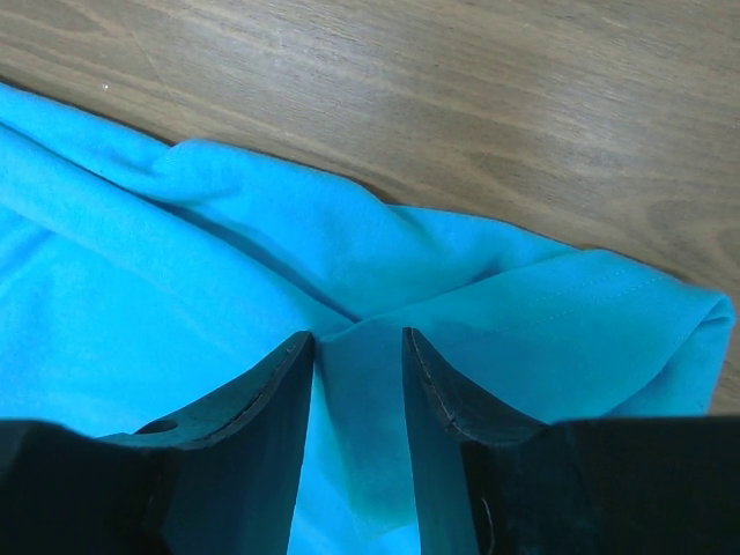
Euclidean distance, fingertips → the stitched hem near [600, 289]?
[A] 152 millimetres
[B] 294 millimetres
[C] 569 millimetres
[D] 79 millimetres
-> D
